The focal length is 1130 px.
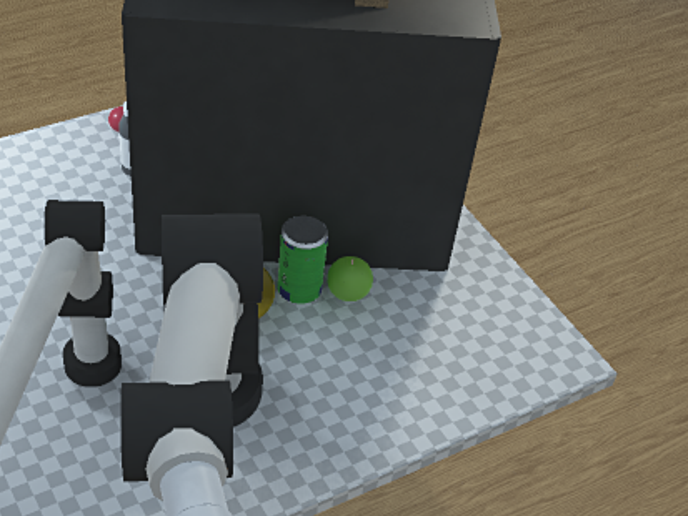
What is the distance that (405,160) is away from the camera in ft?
5.178

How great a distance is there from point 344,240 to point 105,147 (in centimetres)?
46.2

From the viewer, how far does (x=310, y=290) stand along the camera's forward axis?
163.8 centimetres

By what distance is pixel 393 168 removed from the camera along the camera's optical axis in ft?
5.211

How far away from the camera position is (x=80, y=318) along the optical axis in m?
1.437

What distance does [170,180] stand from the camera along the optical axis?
159.6 cm

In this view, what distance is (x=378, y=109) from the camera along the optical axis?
151.5 cm

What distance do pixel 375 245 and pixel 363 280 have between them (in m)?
0.079

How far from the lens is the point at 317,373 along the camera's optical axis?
1.568 meters

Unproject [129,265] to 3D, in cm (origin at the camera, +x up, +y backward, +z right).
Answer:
(-1.1, -168.2, -32.1)

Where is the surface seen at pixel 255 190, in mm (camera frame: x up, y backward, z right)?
(96, -1612, -125)

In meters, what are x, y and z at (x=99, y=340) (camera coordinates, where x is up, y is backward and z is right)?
(-0.108, -1.476, -0.322)

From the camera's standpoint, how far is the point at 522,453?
2.380 metres

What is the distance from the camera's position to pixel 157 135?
5.050 feet
